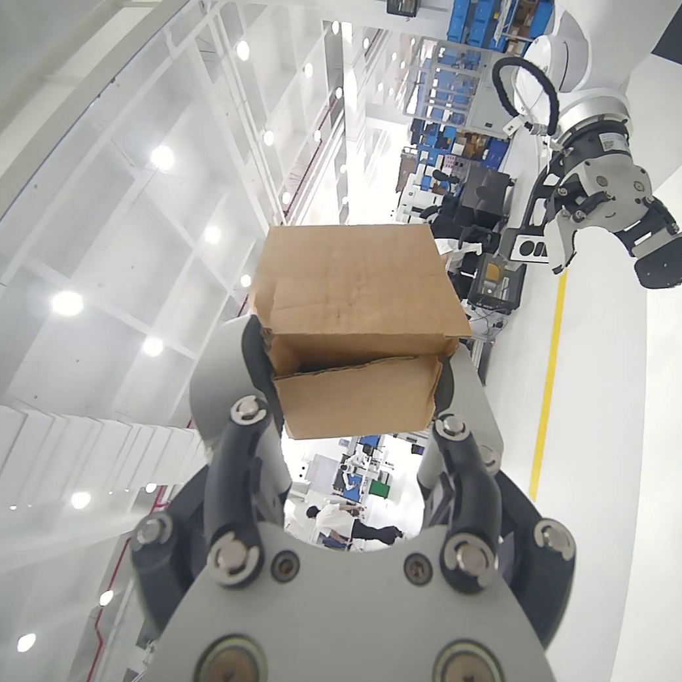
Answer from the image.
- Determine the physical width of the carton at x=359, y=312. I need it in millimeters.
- 72 mm
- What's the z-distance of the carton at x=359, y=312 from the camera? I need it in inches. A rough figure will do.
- 4 in
